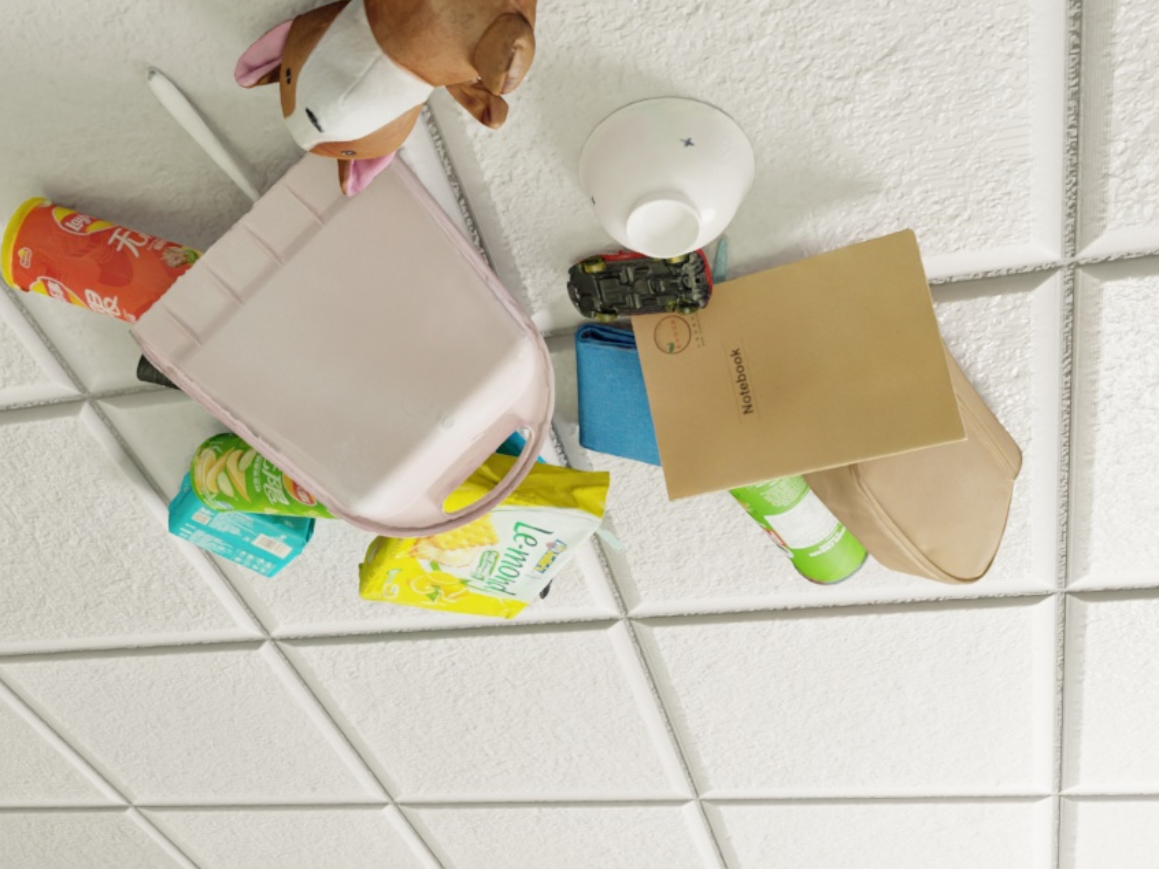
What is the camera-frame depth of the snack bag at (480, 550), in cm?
107.5
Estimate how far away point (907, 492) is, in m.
0.893
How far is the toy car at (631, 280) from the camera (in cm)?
91.2
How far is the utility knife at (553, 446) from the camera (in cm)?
110.1
